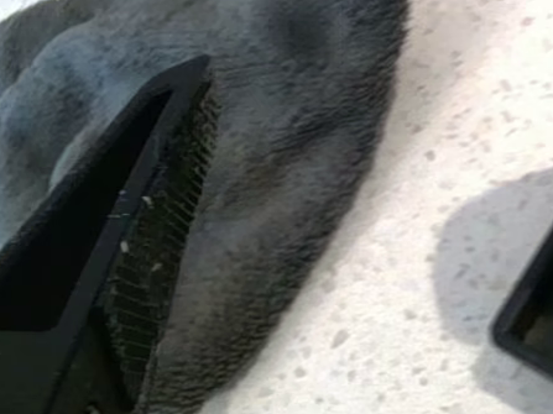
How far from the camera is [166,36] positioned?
24.1 cm

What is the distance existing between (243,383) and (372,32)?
104mm

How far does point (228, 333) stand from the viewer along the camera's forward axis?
223 mm

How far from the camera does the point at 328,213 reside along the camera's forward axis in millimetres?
231

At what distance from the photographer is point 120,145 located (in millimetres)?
108

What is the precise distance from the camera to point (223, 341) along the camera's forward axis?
0.729 ft

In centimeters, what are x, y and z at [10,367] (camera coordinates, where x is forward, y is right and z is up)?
(8.3, -2.5, -1.5)

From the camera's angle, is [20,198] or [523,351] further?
[20,198]

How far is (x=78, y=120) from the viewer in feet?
0.885

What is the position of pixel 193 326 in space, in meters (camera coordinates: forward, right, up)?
(0.223, -0.021, -0.031)

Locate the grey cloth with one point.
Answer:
[229, 80]

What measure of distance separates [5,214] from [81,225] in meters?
0.178

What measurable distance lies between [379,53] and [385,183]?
0.131ft

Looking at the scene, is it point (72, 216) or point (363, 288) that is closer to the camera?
point (72, 216)

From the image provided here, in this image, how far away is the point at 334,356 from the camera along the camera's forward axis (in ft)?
0.735

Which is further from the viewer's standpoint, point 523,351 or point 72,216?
point 523,351

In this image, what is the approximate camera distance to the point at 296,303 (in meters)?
0.235
